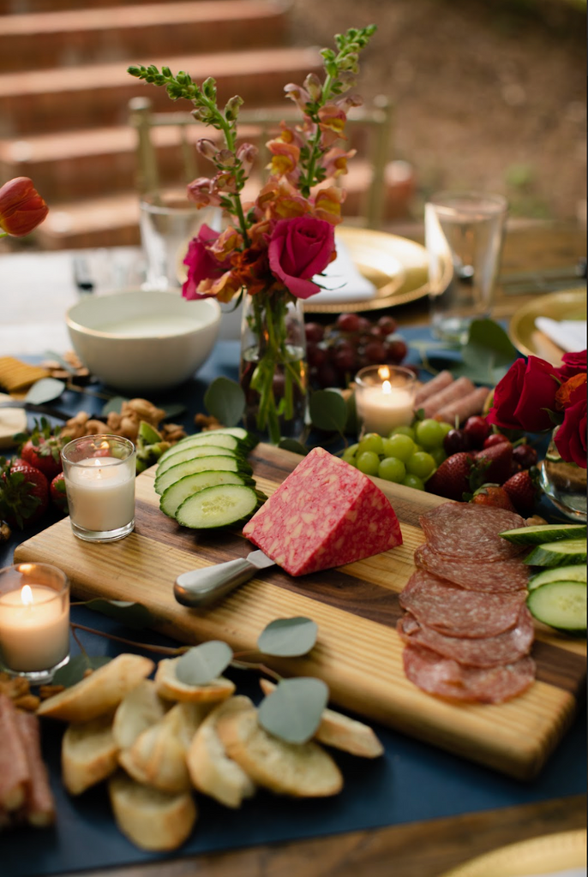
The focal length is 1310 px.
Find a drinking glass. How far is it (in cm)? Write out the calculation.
Pixel: (462, 259)
Opposite edges: (453, 341), (469, 192)
Apparent span = sqrt((469 - 453)^2 + (341 - 192)^2) = 150 px
Real span: about 14.9 cm
Distance from the camera = focal length * real span / apparent span = 1310 * 14.9 / 150 = 130.1 cm
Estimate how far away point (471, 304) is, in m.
1.311
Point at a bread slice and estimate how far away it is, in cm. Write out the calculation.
Pixel: (279, 758)
Opposite edges: (217, 724), (339, 791)
Apparent span = sqrt((339 - 217)^2 + (791 - 724)^2) = 139 px
Real span: about 8.4 cm
Distance from the camera = focal length * real span / apparent span = 1310 * 8.4 / 139 = 79.2 cm
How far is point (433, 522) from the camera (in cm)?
97.3
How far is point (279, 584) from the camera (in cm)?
92.0
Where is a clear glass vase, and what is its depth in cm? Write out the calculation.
Pixel: (273, 365)
Opposite edges: (271, 288), (277, 444)
Apparent span = sqrt((277 - 271)^2 + (444 - 288)^2) = 156 px
Real span: about 13.0 cm
Distance from the camera = focal length * real span / apparent span = 1310 * 13.0 / 156 = 109.2 cm
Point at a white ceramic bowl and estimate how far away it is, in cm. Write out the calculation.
Pixel: (143, 338)
Opposite edges: (71, 338), (217, 335)
Apparent span = sqrt((217 - 71)^2 + (338 - 335)^2) = 146 px
Real span: about 13.2 cm
Distance from the camera = focal length * real span / apparent span = 1310 * 13.2 / 146 = 118.4 cm
